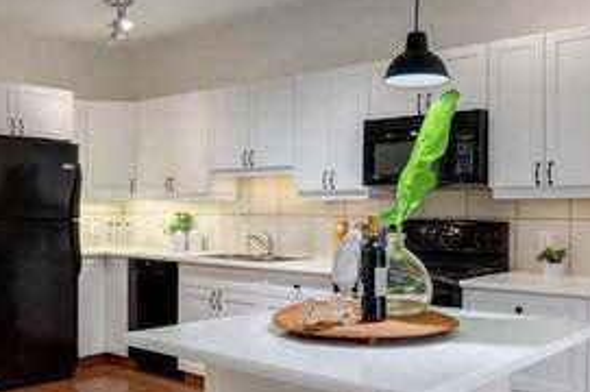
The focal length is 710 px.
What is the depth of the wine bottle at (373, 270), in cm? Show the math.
Edges: (373, 218), (372, 322)
Real size ≈ 30.5 cm
Apparent size = √((373 − 372)² + (322 − 218)²) = 104 px
Distance from the camera = focal length × real size ÷ apparent size = 710 × 30.5 ÷ 104 = 208.2 cm
